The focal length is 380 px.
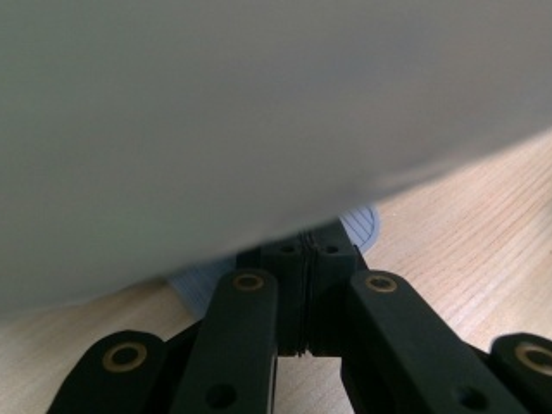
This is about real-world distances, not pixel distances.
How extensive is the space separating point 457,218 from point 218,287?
11.8cm

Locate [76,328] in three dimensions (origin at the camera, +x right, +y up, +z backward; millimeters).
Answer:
(-57, -35, -104)

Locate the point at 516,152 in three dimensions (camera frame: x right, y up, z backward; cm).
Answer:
(11.5, 2.6, -18.3)

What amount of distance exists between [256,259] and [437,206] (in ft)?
0.318

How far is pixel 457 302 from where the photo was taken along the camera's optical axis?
0.133 meters

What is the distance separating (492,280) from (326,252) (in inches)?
3.63

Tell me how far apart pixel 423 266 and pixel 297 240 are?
74 millimetres

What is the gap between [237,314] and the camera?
0.064 meters

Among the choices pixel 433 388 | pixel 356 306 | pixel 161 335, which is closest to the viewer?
pixel 433 388

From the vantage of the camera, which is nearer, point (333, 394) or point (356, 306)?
point (356, 306)

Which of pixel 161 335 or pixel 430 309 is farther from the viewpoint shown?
pixel 161 335

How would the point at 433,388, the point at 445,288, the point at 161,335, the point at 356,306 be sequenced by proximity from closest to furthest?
the point at 433,388 < the point at 356,306 < the point at 161,335 < the point at 445,288

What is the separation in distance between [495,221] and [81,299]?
0.506 feet

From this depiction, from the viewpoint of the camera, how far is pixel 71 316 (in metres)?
0.100

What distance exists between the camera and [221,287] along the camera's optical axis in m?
0.072

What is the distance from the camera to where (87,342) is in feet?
0.356

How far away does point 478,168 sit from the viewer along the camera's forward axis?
0.172 m

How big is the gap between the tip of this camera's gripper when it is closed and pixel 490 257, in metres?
0.084

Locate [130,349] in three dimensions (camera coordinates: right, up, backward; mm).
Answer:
(-24, -23, -60)

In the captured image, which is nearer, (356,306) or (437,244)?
(356,306)

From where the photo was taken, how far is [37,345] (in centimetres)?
10.8

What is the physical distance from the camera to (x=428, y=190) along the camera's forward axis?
15.9 centimetres

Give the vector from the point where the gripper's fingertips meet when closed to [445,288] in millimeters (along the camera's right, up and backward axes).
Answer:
(55, -22, -21)

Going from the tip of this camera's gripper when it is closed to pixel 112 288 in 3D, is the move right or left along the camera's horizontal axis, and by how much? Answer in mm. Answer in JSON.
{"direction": "left", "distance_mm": 49}

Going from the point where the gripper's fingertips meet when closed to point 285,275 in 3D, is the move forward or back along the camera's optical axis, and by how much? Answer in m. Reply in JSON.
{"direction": "back", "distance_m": 0.035}

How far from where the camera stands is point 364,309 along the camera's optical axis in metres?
0.065

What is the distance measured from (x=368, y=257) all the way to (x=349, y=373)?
59mm
